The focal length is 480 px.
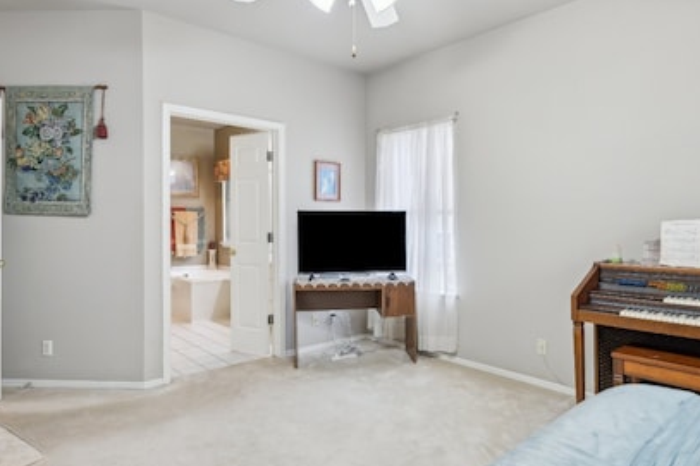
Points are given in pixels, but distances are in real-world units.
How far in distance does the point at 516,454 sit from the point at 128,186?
3.25m

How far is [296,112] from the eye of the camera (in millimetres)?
4391

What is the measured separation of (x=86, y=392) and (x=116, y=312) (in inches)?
22.5

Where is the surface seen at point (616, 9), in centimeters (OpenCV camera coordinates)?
(171, -143, 289)

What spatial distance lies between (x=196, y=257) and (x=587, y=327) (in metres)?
5.08

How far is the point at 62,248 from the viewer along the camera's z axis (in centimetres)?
359

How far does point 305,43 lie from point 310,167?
1.10 metres

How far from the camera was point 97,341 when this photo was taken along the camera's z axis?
3602 millimetres

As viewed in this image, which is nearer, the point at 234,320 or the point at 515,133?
the point at 515,133

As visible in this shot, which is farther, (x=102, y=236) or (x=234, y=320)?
(x=234, y=320)

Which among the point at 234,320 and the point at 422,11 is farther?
the point at 234,320

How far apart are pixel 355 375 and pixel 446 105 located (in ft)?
7.73

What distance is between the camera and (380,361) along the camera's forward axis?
4091 mm

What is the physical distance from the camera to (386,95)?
4.63m

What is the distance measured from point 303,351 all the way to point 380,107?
2457mm

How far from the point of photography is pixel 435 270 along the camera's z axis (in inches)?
163

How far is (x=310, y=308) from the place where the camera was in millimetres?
4032

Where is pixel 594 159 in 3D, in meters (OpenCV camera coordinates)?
(1.63, -0.50, 3.05)

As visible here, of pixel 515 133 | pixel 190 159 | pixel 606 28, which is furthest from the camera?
pixel 190 159

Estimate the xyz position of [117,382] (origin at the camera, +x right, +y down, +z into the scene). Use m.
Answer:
(-1.66, 1.07, 3.60)

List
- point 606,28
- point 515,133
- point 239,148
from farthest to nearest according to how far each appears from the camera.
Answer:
point 239,148 > point 515,133 > point 606,28

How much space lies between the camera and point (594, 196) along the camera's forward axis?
3.06m

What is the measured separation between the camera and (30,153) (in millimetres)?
3565
